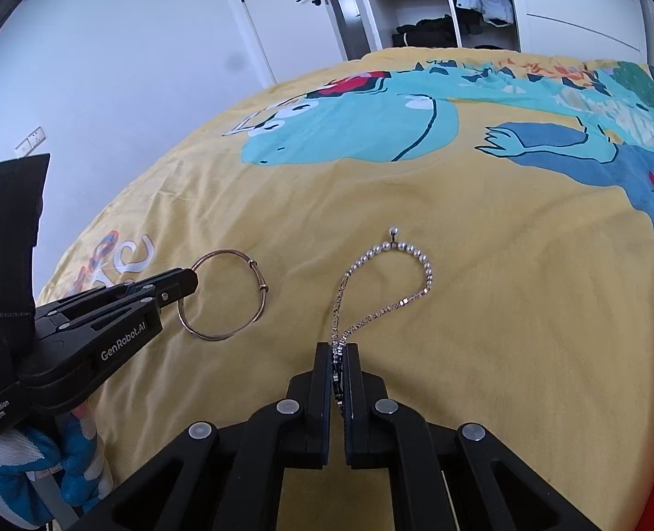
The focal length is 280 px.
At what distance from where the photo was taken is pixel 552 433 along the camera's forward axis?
0.074 m

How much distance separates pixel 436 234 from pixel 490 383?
10.0 cm

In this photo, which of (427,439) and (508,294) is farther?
(508,294)

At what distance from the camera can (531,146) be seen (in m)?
0.204

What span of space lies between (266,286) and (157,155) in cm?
162.8

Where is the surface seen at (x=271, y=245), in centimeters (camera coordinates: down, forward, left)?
(-1.6, 21.7, 4.3)

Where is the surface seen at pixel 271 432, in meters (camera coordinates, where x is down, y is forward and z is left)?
(0.043, 0.062, 0.015)

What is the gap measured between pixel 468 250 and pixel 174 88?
1892 millimetres

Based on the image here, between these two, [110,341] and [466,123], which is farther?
[466,123]

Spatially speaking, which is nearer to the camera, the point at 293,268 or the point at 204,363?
the point at 204,363

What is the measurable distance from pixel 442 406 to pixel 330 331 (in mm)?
71

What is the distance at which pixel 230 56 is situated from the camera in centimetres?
158.2

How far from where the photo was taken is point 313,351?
145 millimetres

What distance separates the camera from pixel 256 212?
256 mm

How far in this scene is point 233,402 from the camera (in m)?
0.137

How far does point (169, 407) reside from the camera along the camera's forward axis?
0.471 feet

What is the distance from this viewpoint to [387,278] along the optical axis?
162 mm
